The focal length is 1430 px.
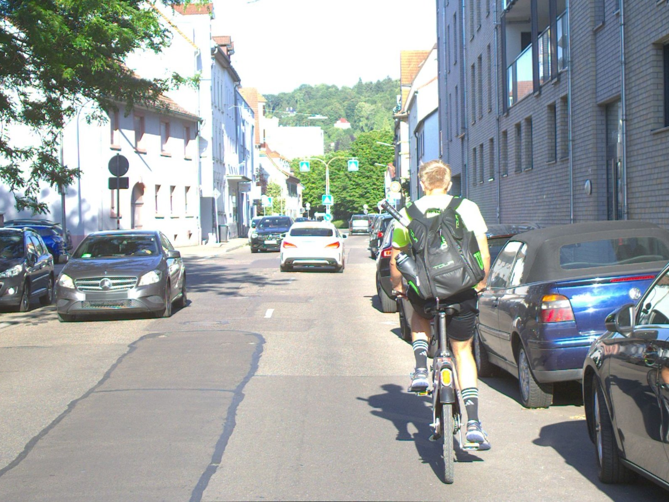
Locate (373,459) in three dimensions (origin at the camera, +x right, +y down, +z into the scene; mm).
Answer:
(253, 1351, 9382)

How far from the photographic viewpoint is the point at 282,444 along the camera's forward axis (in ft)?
32.3

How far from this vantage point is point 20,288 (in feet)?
82.6

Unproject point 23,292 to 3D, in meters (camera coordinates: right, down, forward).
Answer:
(-5.49, 0.73, 25.26)

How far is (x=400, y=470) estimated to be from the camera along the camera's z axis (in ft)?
28.6

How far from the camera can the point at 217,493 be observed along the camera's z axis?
817 centimetres

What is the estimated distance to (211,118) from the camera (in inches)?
3071

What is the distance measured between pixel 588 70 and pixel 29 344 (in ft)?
43.7

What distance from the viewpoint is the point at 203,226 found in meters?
74.2

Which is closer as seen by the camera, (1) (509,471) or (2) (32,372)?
(1) (509,471)

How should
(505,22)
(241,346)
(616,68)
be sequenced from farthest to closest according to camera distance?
(505,22) > (616,68) > (241,346)

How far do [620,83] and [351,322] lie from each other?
22.4ft

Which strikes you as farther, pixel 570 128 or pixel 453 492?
pixel 570 128

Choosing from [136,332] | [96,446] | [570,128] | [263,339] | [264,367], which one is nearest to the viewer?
[96,446]

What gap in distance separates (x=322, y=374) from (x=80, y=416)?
3.37 metres

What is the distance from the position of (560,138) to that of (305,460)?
23.3 metres

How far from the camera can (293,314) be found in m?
23.2

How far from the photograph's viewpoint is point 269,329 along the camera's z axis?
66.3ft

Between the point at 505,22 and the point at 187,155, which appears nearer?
the point at 505,22

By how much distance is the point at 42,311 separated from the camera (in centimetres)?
2536

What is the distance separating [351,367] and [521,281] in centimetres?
320

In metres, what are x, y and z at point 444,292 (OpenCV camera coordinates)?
(0.60, 0.22, 7.87)

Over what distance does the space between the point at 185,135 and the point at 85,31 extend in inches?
1922
